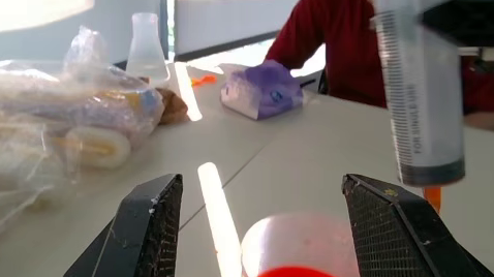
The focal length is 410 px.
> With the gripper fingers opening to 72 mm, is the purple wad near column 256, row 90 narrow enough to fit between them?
nope
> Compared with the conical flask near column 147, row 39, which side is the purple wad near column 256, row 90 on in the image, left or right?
right
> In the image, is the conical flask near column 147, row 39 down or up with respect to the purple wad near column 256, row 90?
up
